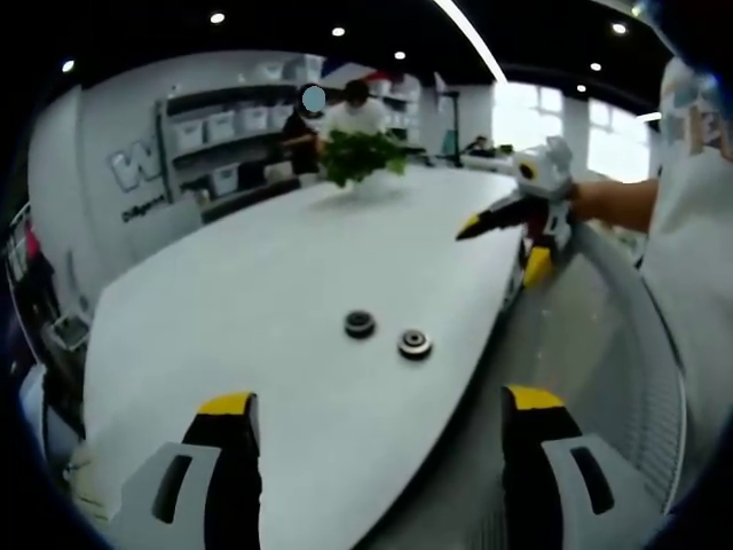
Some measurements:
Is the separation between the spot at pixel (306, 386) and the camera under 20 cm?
no
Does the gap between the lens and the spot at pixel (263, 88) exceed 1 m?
yes
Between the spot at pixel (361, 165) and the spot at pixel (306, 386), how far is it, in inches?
~30.9 in
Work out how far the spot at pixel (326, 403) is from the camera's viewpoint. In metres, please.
The spot at pixel (326, 403) sits about 0.249 m away.
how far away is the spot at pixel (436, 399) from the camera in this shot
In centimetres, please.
Maybe 24.4 cm.
